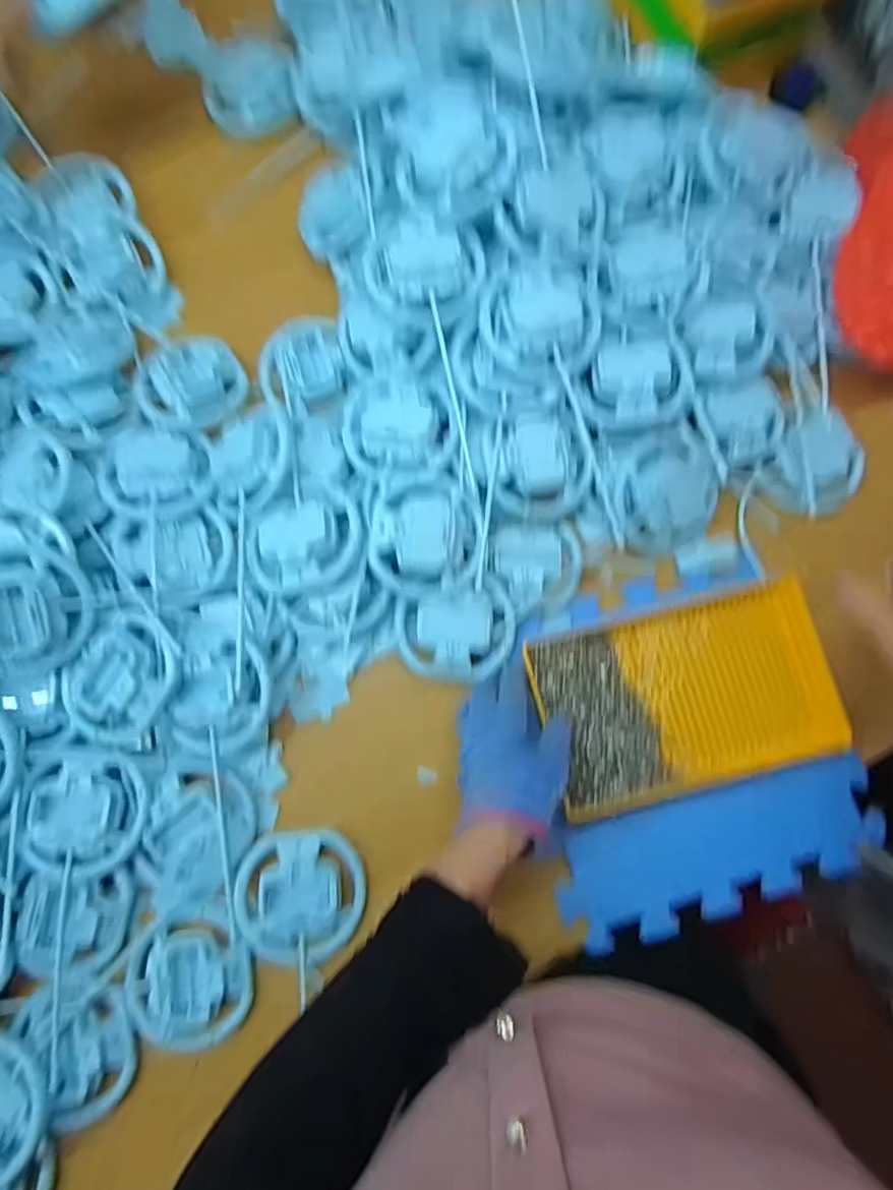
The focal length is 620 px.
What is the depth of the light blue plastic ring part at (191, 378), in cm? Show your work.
Endpoints: (133, 383), (249, 383)
Physical size ≈ 10.7 cm
Size in the image = 249 − 133 = 116 px
Distance from the camera = focal length × physical size / size in the image = 620 × 10.7 / 116 = 57.2 cm
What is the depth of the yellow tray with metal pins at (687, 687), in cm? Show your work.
Endpoints: (540, 716), (820, 639)
Physical size ≈ 24.9 cm
Size in the image = √((820 − 540)² + (716 − 639)²) = 290 px
Distance from the camera = focal length × physical size / size in the image = 620 × 24.9 / 290 = 53.2 cm
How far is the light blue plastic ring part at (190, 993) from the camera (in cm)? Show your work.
Endpoints: (192, 918), (192, 1053)
Physical size ≈ 10.9 cm
Size in the image = 1053 − 918 = 135 px
Distance from the camera = focal length × physical size / size in the image = 620 × 10.9 / 135 = 50.1 cm
